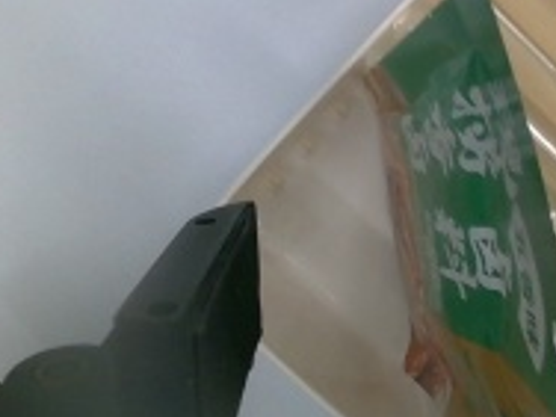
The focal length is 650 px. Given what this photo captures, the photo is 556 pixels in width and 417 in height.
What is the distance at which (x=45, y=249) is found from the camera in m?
0.372

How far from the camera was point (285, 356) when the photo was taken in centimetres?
27.3

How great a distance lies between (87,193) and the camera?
365 millimetres

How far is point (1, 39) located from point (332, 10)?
0.176 m

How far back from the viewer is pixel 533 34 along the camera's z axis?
302 mm

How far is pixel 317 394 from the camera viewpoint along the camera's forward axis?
26.9 cm

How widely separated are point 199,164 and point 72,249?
85mm

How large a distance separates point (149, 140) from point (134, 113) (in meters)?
0.016

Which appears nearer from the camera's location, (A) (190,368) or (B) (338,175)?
(A) (190,368)

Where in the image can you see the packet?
(483, 223)

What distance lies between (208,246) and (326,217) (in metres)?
0.256

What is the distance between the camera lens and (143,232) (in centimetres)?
36.2

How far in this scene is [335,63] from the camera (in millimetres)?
338

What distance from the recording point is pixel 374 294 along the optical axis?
13.53 inches

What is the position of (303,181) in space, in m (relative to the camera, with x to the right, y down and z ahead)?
(0.014, -0.014, 0.342)

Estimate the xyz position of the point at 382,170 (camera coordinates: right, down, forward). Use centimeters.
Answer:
(5.6, -2.0, 33.6)

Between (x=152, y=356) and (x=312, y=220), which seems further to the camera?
(x=312, y=220)
